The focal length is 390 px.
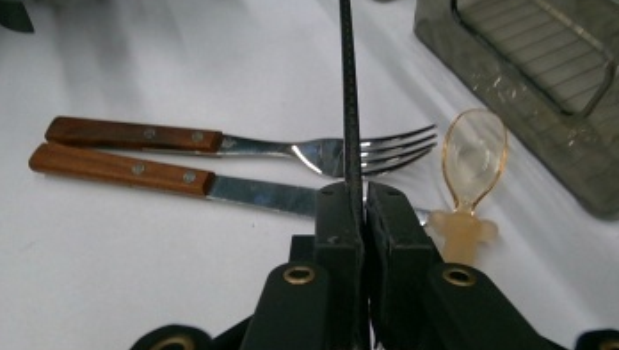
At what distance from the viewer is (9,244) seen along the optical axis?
0.187m

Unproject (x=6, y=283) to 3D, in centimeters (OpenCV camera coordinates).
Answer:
(-13.7, 4.9, 17.5)

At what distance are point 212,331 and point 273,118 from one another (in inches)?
4.36

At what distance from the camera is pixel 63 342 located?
15.7 cm

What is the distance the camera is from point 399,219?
3.20 inches

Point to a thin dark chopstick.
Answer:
[349,86]

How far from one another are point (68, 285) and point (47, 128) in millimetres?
91

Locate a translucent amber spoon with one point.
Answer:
[474,162]

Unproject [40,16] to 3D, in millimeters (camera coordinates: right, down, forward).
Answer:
(-200, -118, 293)

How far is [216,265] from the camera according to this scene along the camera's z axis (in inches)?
6.58

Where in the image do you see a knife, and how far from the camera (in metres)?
(209,180), 0.182 metres

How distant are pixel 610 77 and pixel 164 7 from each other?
0.880 ft

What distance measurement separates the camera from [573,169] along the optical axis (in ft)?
0.514

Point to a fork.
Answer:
(297, 150)

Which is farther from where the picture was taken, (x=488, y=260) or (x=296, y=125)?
(x=296, y=125)

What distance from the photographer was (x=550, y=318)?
0.456 feet

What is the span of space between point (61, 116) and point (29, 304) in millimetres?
101

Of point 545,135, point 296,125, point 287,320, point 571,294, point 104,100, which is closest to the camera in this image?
point 287,320

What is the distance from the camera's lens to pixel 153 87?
0.235 meters

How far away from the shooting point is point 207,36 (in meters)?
0.256

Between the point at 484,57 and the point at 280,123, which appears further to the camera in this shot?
the point at 280,123
